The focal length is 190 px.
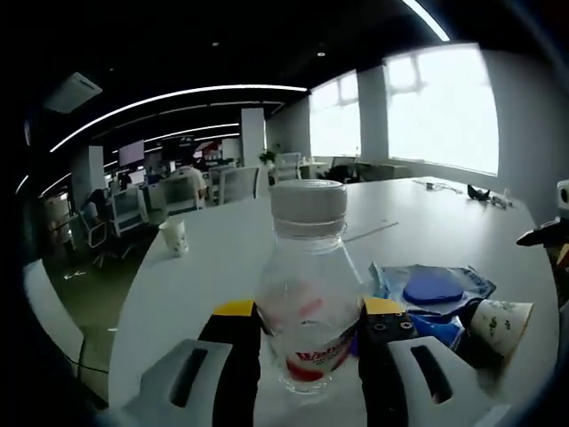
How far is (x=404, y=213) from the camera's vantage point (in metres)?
0.606

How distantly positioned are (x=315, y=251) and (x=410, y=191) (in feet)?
3.571

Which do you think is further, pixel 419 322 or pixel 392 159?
pixel 392 159

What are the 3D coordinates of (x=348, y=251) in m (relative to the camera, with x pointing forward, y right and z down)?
(0.398, 0.099, 0.070)

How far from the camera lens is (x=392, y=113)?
233.9cm

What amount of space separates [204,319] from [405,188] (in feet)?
3.895

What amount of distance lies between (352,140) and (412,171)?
1429mm

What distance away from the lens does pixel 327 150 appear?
155.63 inches

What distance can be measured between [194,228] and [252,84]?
3874 mm

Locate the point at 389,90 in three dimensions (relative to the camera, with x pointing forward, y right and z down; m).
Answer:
(2.219, 1.376, -2.033)

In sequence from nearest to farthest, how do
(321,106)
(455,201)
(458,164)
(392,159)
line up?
(455,201)
(458,164)
(392,159)
(321,106)

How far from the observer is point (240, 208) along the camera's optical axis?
0.768 m

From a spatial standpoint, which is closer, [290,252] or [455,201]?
[290,252]

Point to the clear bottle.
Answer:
(308, 289)

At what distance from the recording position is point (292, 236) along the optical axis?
0.074 m

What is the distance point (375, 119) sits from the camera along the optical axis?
264.5cm

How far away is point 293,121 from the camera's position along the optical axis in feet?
15.864

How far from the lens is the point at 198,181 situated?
187.2 cm
